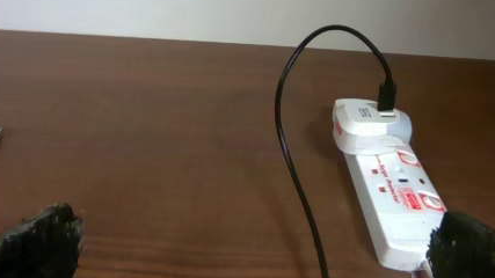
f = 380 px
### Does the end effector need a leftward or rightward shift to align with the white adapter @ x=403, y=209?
right

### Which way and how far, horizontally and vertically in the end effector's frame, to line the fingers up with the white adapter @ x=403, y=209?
11.3cm right and 13.9cm down

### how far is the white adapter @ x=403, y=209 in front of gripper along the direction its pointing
15.9cm

